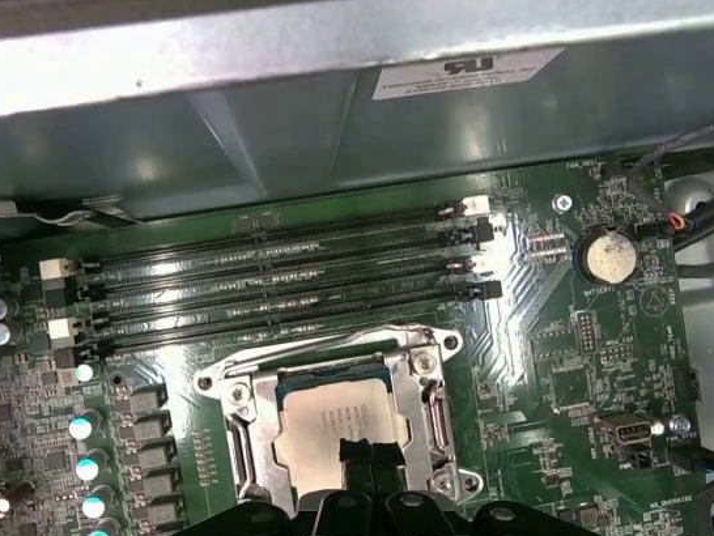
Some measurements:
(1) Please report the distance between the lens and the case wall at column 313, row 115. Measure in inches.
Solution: approx. 4 inches
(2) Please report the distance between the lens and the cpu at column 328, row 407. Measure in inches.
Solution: approx. 8 inches
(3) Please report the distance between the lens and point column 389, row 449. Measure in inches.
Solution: approx. 6 inches
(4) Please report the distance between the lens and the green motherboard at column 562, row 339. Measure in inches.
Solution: approx. 8 inches
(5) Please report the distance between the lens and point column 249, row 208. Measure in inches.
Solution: approx. 8 inches
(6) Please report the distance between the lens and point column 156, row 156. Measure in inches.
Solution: approx. 5 inches
